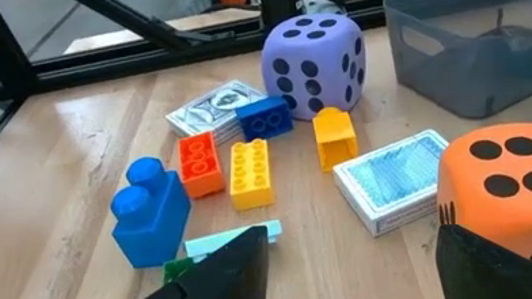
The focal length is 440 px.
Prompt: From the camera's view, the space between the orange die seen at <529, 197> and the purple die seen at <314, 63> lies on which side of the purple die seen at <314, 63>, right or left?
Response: right

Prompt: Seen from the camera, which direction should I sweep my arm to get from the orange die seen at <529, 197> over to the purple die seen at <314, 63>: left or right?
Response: left

